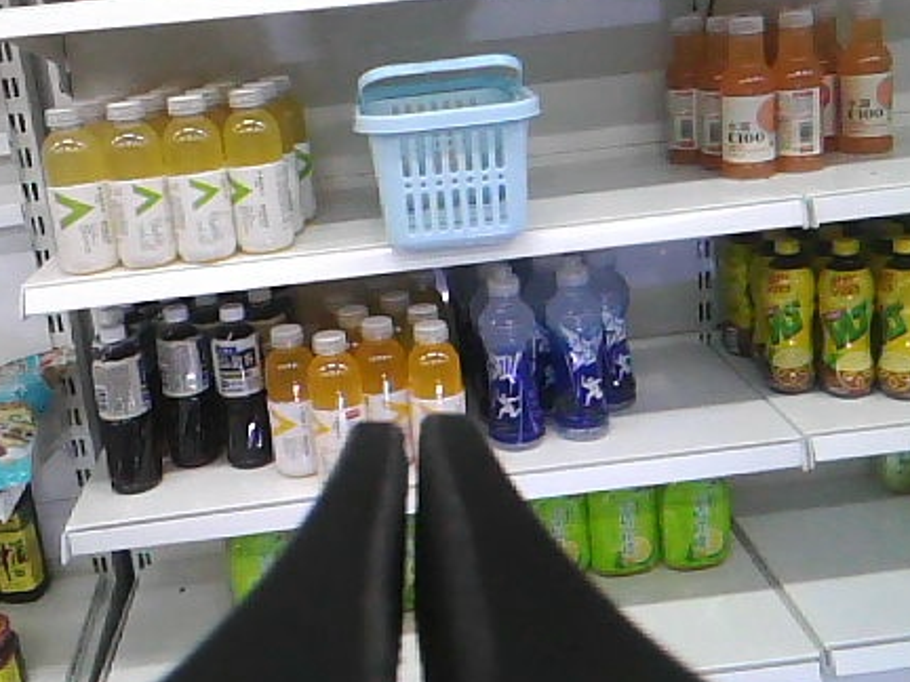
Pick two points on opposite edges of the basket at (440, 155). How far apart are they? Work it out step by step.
Real span ≈ 16.4 cm
Edge pixels: (371, 163), (528, 147)
Span in the image = sqrt((528 - 371)^2 + (163 - 147)^2) = 158 px
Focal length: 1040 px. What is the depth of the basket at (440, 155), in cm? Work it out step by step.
Depth = focal length * real span / span in the image = 1040 * 16.4 / 158 = 107.9 cm
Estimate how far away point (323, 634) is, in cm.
7.4
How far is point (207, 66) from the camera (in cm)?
143.6
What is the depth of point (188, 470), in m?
1.319
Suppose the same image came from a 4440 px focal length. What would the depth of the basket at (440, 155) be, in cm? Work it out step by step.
Depth = focal length * real span / span in the image = 4440 * 16.4 / 158 = 460.9 cm
